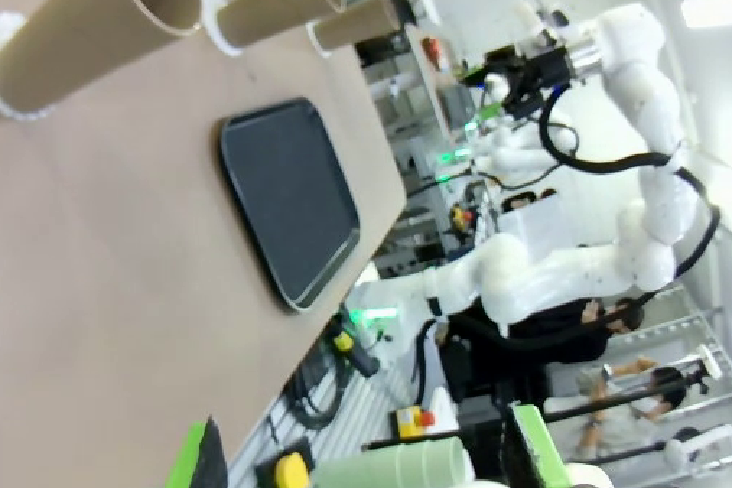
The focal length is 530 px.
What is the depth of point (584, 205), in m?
4.688
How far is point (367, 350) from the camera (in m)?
1.093
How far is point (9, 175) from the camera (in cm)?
33.7
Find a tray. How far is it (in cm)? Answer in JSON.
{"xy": [290, 198], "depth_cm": 73.1}
